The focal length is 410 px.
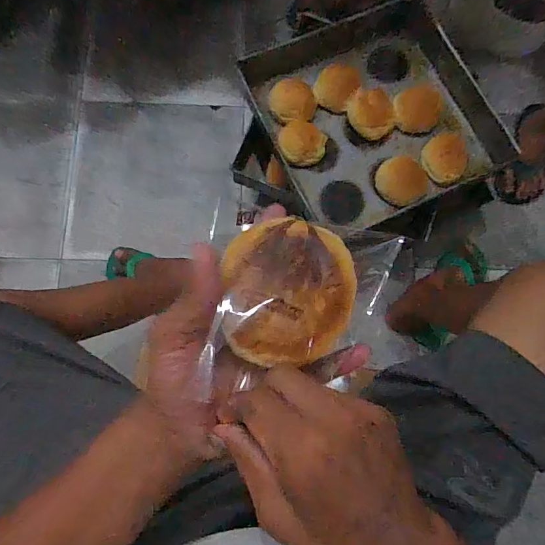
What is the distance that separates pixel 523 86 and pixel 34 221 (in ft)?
4.079

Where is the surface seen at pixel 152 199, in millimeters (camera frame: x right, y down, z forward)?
(-287, -174, 984)

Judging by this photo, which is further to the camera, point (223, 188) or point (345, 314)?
point (223, 188)

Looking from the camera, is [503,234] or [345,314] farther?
[503,234]

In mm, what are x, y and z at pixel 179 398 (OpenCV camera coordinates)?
(-57, 78, 248)

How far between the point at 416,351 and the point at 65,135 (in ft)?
3.199

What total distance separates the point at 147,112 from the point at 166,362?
0.998 meters

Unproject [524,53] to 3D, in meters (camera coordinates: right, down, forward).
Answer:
(0.618, -0.535, 1.047)

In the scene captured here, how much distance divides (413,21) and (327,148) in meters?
0.367

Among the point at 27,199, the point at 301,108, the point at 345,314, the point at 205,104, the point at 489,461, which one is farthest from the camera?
the point at 205,104

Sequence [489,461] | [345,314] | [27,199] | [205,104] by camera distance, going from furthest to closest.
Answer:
[205,104]
[27,199]
[489,461]
[345,314]

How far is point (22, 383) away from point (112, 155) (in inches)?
26.17

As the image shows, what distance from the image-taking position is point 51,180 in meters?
0.974

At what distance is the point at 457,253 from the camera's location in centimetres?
95.0

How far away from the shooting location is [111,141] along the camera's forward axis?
990mm

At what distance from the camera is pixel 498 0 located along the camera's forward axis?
3.321ft

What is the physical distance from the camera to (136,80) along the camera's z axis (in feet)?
3.572

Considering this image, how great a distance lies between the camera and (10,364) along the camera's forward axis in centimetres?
46.7

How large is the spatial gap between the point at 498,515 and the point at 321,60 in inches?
33.47

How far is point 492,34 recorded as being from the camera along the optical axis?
105.9 centimetres

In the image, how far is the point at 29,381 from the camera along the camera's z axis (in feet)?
1.549

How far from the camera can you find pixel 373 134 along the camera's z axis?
2.866ft
